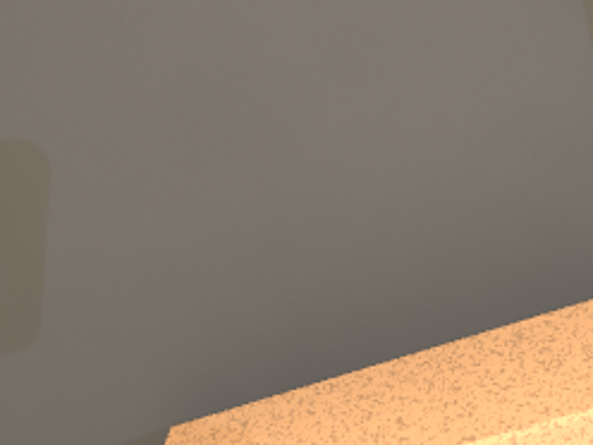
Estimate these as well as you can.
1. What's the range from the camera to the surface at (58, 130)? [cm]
13.4 cm
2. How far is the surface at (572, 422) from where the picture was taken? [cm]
11.7 cm
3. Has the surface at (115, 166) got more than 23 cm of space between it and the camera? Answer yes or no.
no
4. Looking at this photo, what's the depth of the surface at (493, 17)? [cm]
11.8 cm
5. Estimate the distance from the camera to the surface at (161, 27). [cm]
12.5 cm
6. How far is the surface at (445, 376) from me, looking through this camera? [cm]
13.7 cm
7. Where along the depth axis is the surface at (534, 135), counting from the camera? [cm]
12.6 cm
